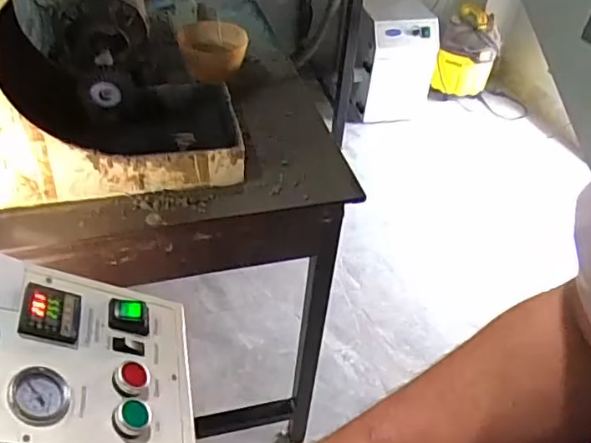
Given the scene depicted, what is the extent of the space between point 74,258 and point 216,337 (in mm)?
823

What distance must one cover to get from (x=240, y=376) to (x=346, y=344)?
0.298 m

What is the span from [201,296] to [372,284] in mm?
512

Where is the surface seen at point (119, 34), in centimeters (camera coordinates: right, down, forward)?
(-26.3, -27.9, 82.6)

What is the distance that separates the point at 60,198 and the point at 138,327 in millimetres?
313

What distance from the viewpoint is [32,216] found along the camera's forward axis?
2.401ft

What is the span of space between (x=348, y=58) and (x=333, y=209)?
1.350 m

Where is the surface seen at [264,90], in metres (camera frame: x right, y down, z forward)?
(-0.056, -0.233, 0.999)

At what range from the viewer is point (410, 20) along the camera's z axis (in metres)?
1.980

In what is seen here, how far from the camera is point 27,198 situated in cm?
73.6

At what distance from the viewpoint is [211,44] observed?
993 millimetres

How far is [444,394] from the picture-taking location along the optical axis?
14.72 inches

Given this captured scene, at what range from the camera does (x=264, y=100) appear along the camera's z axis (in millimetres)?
985

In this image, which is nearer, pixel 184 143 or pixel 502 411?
pixel 502 411

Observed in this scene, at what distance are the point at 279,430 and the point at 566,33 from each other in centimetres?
107.2

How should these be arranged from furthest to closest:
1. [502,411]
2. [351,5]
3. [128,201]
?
[351,5], [128,201], [502,411]

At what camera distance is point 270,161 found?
844 mm

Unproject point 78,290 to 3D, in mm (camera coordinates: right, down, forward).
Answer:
(-199, 63, 512)

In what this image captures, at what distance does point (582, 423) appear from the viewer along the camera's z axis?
1.146 feet

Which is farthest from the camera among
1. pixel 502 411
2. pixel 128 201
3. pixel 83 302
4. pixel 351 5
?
pixel 351 5

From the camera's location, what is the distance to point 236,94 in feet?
3.193

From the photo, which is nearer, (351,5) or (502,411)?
(502,411)

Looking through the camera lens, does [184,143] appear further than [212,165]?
Yes
